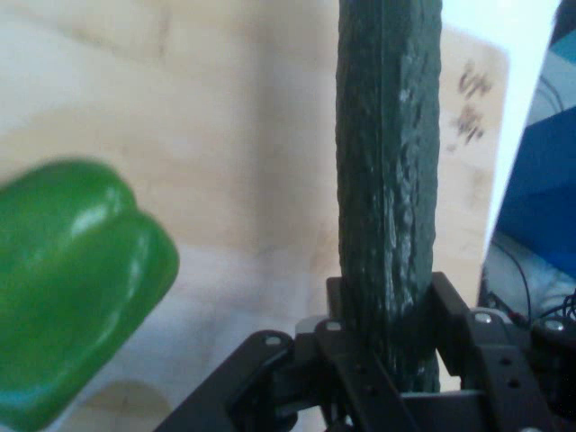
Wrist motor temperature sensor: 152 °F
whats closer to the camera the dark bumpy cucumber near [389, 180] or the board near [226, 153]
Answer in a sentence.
In the depth comparison of the dark bumpy cucumber near [389, 180] and the board near [226, 153], the closer one is the dark bumpy cucumber.

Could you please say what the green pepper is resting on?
The light wooden board.

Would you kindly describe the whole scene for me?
A black gripper is at a long dark green cucumber above a light wooden board. A shiny green pepper lies on the board to the left. On the right, beyond the board, there are a blue object and some dark cables.

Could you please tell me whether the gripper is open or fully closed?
The gripper is partly open, with its fingers around a cucumber.

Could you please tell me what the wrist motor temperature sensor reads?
152 °F

